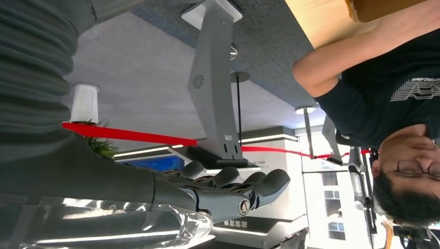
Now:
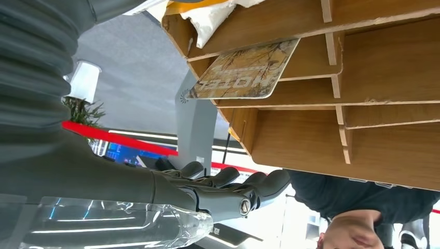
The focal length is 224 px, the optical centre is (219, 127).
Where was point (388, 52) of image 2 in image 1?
out of view
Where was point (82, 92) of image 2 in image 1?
[86, 114]
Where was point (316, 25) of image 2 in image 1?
out of view
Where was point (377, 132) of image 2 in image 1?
out of view
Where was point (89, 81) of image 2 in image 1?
[89, 102]
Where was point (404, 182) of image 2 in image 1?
out of view
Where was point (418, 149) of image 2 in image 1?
out of view
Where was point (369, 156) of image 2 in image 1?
out of view
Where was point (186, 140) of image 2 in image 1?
[211, 121]
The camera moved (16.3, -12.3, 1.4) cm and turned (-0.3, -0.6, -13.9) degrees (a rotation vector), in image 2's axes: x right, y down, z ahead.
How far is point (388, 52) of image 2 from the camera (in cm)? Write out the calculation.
In image 1: out of view, so can't triangulate
Depth ≈ 13.7 cm
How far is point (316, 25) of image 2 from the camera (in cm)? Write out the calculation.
In image 1: out of view, so can't triangulate
Depth ≈ 11.5 cm
